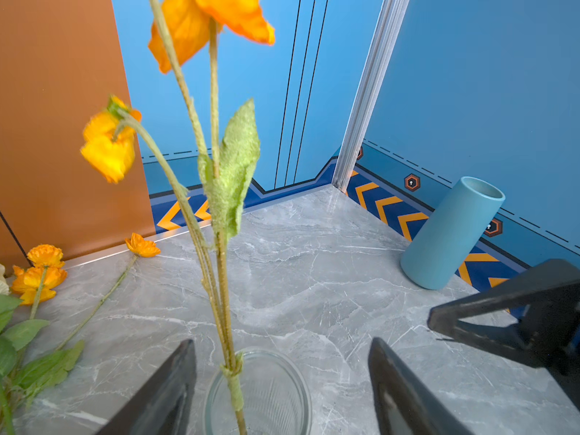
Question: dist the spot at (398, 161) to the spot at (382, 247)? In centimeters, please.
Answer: 24.6

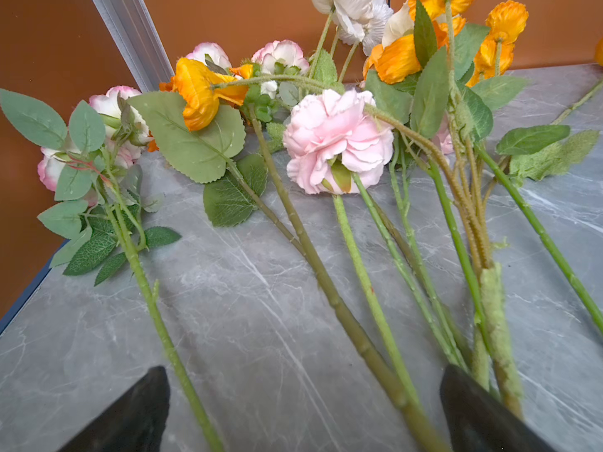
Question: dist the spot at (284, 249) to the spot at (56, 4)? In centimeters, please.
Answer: 35.7

